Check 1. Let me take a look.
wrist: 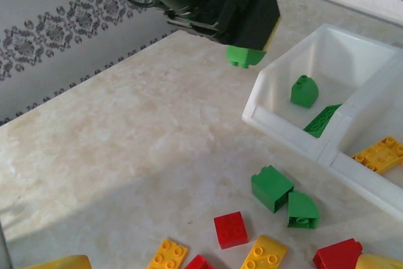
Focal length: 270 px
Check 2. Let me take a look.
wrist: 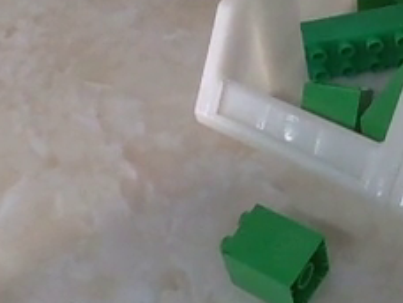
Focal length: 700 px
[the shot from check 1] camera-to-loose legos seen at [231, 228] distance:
0.298m
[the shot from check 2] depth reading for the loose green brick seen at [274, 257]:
0.319m
